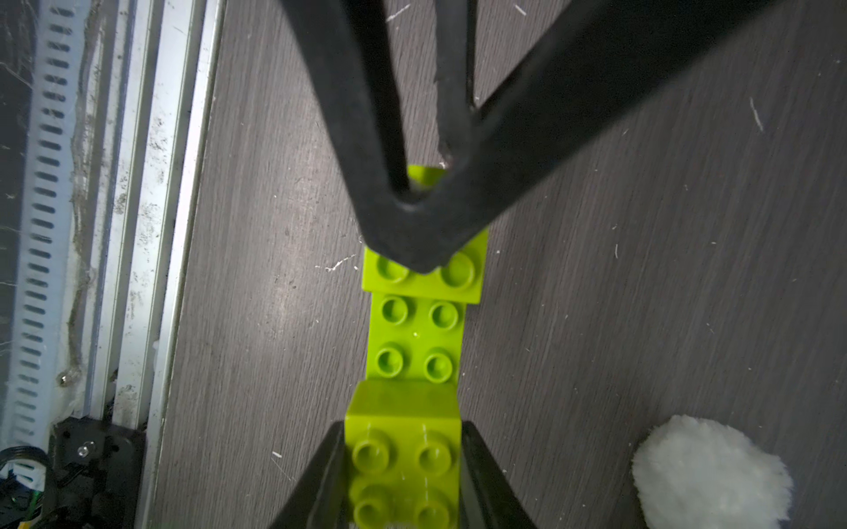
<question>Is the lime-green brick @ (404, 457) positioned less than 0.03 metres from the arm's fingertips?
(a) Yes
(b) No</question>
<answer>(a)</answer>
